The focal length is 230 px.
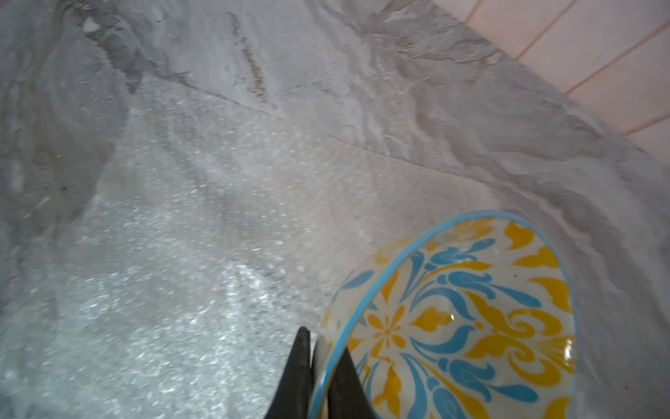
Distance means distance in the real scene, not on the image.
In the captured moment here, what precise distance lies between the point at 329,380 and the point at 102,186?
290mm

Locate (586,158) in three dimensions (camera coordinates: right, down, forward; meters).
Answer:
(0.281, -0.048, 0.248)

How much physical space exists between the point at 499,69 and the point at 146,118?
39.9 centimetres

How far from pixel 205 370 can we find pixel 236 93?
256mm

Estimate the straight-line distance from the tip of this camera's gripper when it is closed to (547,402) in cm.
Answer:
11.6

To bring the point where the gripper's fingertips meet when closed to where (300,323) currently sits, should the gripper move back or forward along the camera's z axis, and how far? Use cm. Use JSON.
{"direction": "forward", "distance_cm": 11.8}

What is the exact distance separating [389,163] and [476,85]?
13.6cm

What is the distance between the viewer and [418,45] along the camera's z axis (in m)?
0.274

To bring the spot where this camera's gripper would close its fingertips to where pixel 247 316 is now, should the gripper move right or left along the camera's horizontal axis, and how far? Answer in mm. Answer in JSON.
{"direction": "left", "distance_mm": 68}

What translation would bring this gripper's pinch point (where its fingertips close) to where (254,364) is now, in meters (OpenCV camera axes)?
(-0.059, 0.078, 0.110)

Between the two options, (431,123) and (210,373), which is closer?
(210,373)

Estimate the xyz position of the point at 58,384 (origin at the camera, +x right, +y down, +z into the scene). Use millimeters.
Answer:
(-226, 143, 201)

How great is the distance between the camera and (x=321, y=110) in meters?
0.257

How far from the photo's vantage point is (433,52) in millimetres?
272

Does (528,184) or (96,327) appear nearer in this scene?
(96,327)

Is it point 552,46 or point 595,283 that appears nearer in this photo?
point 595,283

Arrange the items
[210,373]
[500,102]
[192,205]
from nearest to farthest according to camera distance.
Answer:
[210,373], [192,205], [500,102]

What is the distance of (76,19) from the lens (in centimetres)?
27.9

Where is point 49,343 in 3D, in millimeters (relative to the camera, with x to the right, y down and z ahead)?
(-242, 114, 208)

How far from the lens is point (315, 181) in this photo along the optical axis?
240mm

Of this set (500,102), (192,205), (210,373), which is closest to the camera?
(210,373)

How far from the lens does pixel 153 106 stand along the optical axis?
0.257m

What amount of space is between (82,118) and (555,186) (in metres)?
0.506

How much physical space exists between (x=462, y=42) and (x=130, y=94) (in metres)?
0.384

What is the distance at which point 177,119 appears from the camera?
0.832ft

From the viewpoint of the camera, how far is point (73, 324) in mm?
211

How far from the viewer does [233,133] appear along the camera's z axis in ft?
0.822
